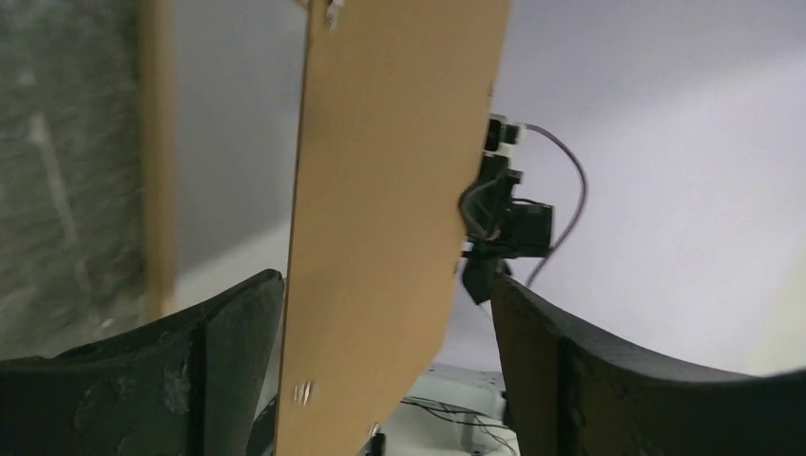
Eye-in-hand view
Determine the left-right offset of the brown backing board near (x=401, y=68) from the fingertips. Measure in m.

right: 0.004 metres

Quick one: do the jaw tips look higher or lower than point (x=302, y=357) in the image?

higher

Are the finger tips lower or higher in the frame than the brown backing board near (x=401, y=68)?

lower

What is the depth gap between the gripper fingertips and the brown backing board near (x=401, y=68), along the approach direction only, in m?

around 0.149 metres

